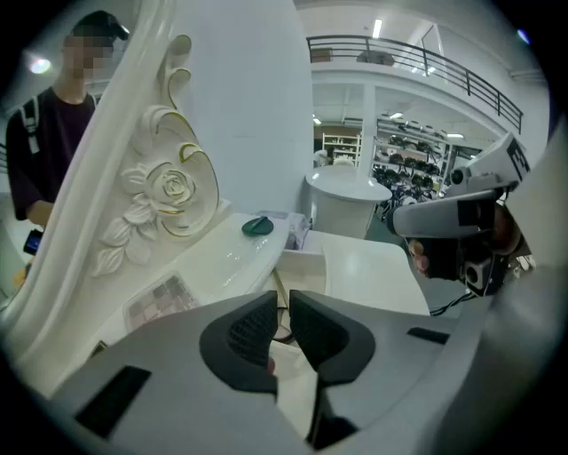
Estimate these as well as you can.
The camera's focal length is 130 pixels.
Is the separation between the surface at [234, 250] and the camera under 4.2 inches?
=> no
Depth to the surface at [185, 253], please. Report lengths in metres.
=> 0.181 metres
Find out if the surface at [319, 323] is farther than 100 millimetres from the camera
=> no
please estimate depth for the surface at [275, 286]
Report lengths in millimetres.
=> 238 millimetres
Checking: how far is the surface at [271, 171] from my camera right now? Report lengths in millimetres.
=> 507 millimetres
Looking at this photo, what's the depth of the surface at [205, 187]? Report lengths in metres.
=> 0.201 metres
